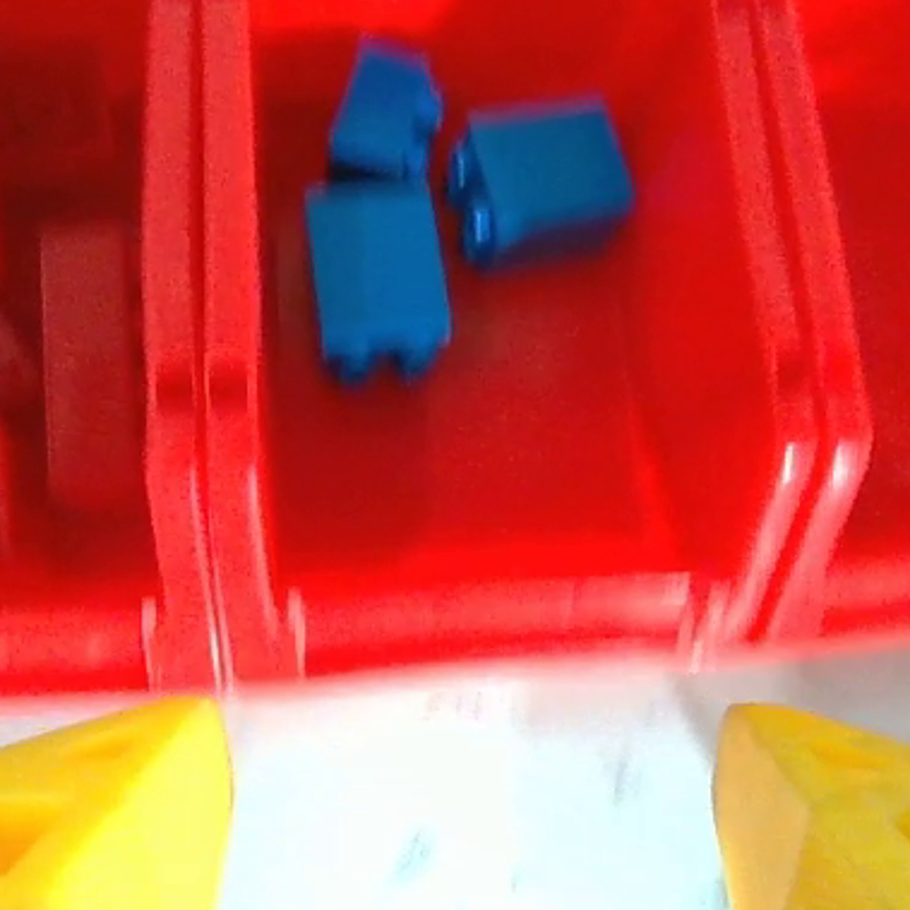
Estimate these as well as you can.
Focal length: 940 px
Someone named the side of the small blue plastic brick at [541, 183] that the blue lego at [385, 126] is on and got it right. Which side did they name, left or right?
left
Going left to right through the image, is the blue lego at [385, 126] the first of the small blue plastic brick at [541, 183] and the blue lego at [385, 126] you would count?
yes
